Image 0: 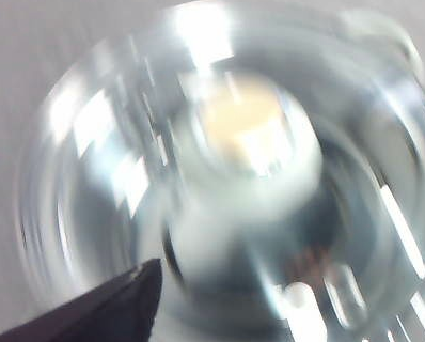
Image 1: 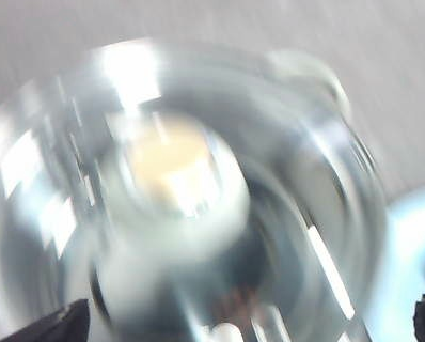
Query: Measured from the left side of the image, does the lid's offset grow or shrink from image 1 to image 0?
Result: Grow.
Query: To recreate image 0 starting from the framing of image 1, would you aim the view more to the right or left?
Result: Left.
